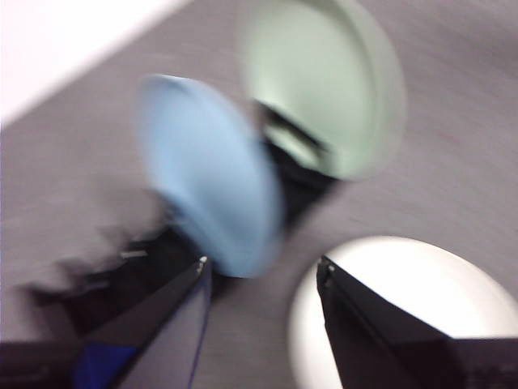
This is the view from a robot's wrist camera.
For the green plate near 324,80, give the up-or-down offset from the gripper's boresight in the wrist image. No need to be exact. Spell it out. Up: two inches.
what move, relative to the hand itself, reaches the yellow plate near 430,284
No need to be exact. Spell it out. Right: seven inches; down: six inches; forward: eight inches.
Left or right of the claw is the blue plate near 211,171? Left.
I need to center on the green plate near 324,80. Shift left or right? Right.
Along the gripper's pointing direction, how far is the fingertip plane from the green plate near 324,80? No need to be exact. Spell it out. Thirteen inches.
